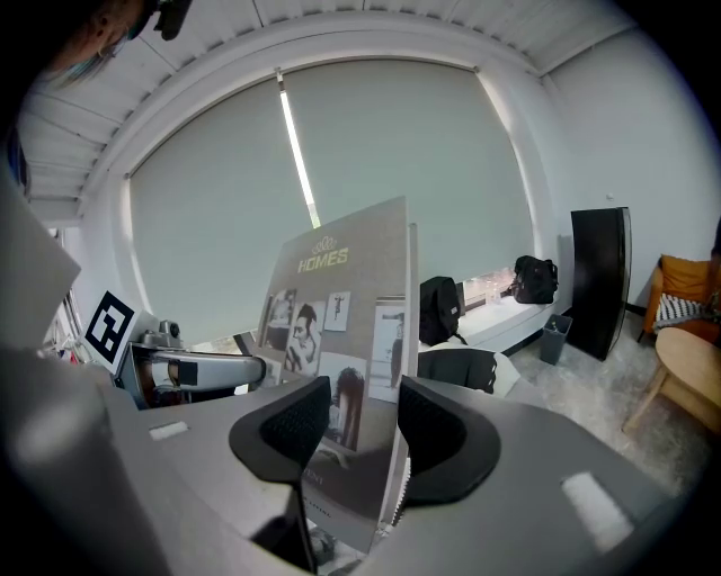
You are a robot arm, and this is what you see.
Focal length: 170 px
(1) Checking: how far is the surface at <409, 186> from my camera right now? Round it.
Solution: It's roughly 0.91 m from the lens.
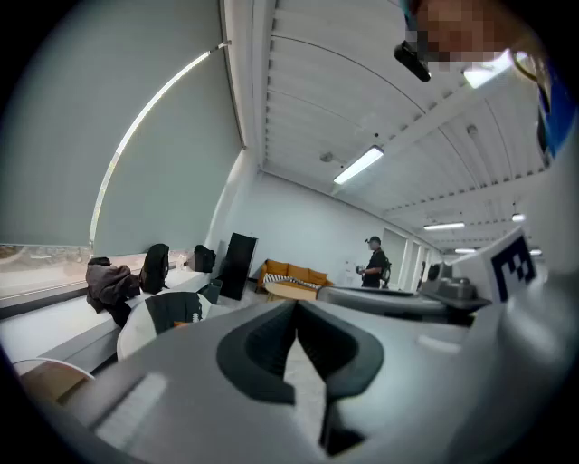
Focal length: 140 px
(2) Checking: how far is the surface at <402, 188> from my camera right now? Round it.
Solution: It's roughly 2.40 m from the lens.
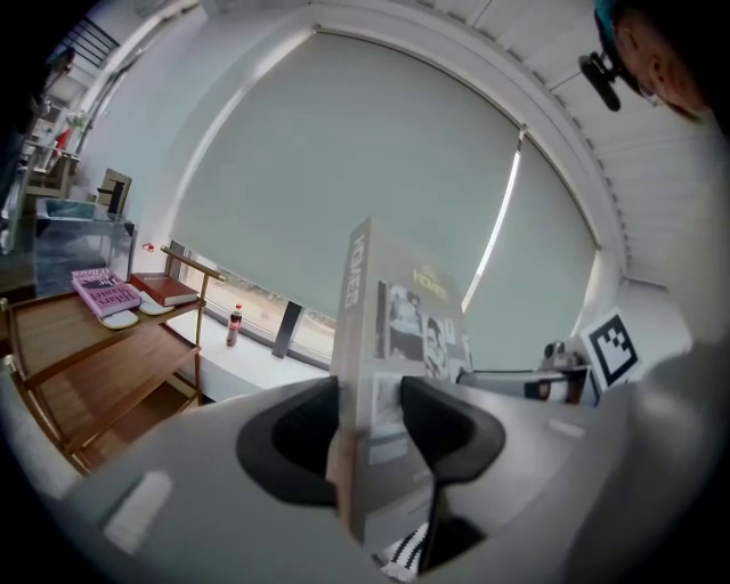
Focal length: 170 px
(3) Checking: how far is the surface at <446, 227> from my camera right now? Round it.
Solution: It's roughly 0.80 m from the lens.
